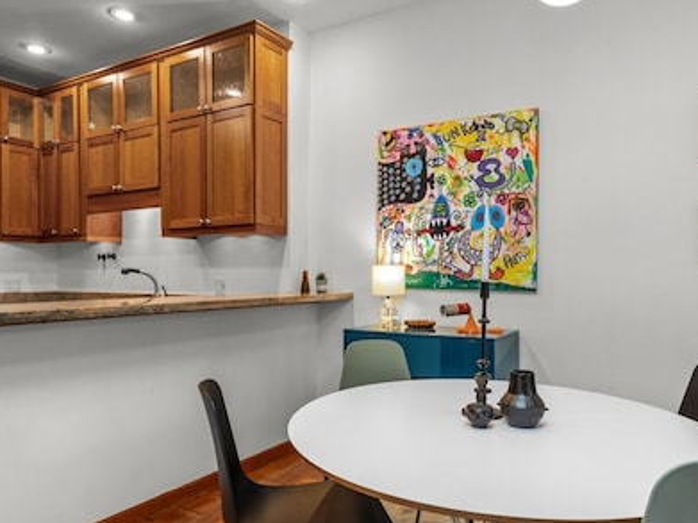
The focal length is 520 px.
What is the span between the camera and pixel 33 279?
16.7ft

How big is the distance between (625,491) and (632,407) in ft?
2.25

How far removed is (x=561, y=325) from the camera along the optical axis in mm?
2824

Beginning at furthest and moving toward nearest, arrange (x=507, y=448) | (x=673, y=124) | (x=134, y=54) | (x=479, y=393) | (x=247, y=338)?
1. (x=134, y=54)
2. (x=247, y=338)
3. (x=673, y=124)
4. (x=479, y=393)
5. (x=507, y=448)

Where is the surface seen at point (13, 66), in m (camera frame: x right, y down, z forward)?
(-2.77, -1.61, 4.57)

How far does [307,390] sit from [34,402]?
181 centimetres

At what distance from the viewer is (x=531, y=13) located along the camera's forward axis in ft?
9.78

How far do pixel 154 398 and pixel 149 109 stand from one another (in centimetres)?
231

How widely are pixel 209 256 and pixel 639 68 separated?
3.15 m

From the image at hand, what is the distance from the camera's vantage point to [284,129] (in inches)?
145

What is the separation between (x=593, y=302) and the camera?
8.97 feet

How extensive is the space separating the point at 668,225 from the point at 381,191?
67.7 inches

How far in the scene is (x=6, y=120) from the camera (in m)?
4.47

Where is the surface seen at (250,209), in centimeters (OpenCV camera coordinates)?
(-62, -33, 342)

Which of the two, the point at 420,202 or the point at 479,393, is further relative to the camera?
the point at 420,202

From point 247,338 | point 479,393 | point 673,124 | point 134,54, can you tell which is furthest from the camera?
point 134,54

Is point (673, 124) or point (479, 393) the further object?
point (673, 124)

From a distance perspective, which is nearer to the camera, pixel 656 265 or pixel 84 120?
pixel 656 265

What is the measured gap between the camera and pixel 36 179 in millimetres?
4674

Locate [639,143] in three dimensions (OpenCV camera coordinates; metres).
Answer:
(1.52, -0.61, 2.63)

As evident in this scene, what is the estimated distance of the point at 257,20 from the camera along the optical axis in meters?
3.55

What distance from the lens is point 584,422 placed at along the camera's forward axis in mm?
1426

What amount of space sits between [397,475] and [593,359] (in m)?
2.07
